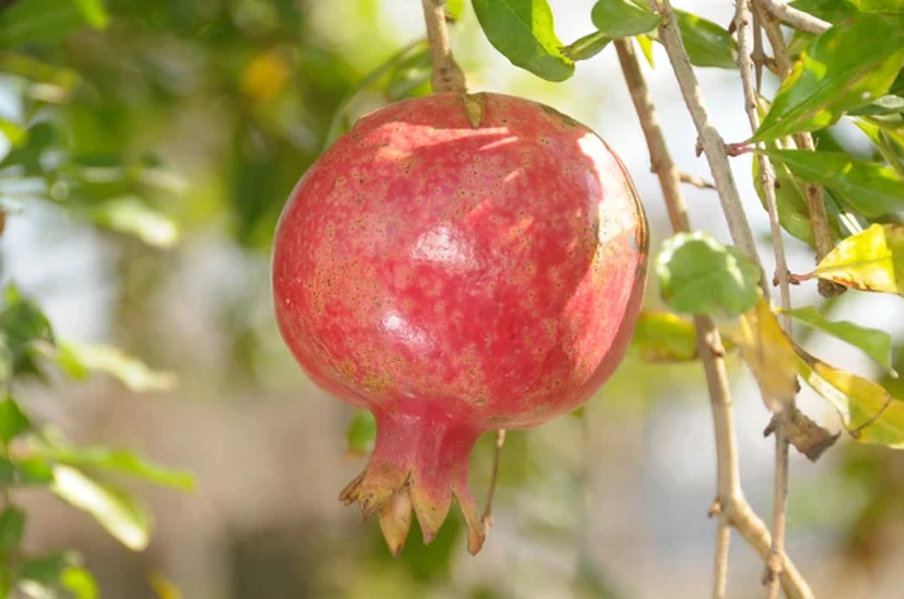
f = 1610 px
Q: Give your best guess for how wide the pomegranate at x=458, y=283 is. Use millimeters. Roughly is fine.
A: 85 millimetres
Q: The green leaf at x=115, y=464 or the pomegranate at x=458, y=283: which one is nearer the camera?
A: The pomegranate
